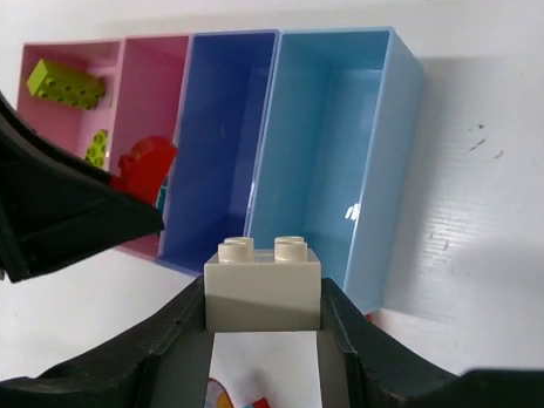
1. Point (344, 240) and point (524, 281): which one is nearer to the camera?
Going with point (524, 281).
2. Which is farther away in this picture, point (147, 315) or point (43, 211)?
Point (147, 315) is more distant.
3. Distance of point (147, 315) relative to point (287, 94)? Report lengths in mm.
About 262 mm.
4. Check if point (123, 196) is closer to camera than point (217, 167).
yep
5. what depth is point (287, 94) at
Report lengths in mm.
302 mm from the camera.
